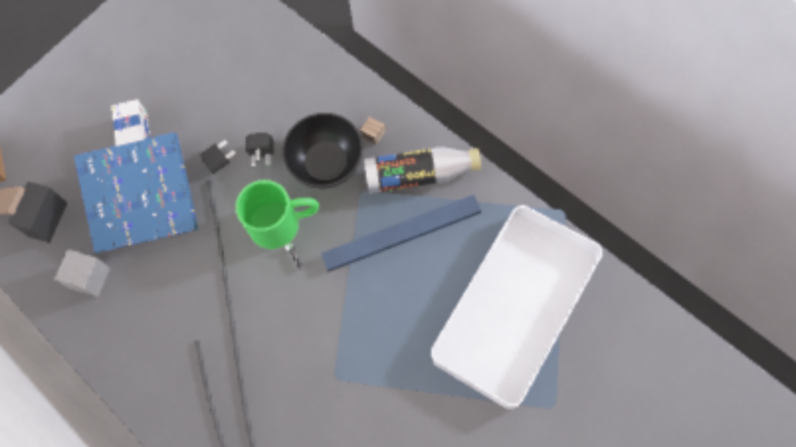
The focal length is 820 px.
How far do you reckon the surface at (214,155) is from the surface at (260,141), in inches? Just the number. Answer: 3
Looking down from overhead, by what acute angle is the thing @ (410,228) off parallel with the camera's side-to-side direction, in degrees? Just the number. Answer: 22
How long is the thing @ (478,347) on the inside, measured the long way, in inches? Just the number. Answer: 10
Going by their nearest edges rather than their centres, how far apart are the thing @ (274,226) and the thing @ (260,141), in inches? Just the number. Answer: 2
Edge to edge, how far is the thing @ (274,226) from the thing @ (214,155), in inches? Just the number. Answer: 3
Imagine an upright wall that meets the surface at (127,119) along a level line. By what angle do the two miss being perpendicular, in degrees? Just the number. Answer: 1
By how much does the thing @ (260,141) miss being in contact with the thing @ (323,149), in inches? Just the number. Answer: 1
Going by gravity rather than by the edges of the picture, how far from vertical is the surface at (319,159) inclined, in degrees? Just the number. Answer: 89
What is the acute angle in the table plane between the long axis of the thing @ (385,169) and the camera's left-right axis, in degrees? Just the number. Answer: 8
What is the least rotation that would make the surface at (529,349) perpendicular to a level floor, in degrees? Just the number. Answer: 90
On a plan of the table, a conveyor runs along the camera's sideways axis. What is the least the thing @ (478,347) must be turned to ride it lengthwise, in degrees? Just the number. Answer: 59
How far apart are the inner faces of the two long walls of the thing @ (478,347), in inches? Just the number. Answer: 5
